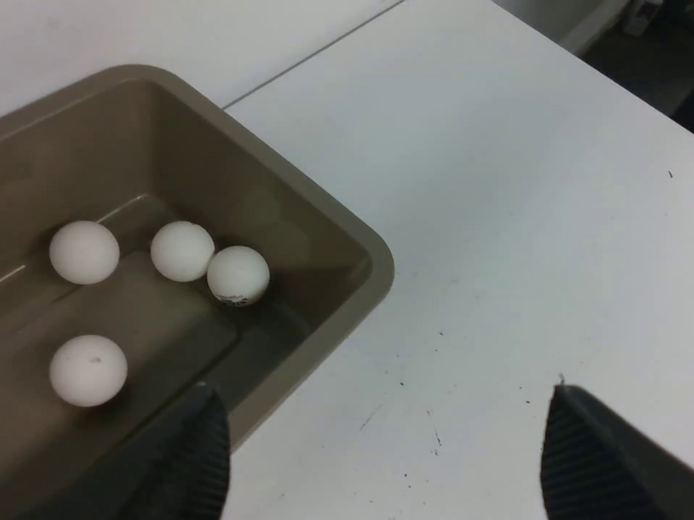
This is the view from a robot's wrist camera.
Operator: Give the depth of the surface at column 457, row 381 relative to the camera. Give it in inches.
Robot: about 17.8 in
Operator: Give the depth of the surface at column 185, row 339 relative to the camera. Give it in inches.
Robot: about 17.0 in
Operator: Give the depth of the surface at column 622, row 151 relative to the camera. Give it in inches.
Robot: about 25.0 in
Operator: Give the depth of the surface at column 376, row 243 relative to the camera. Give it in inches.
Robot: about 15.4 in
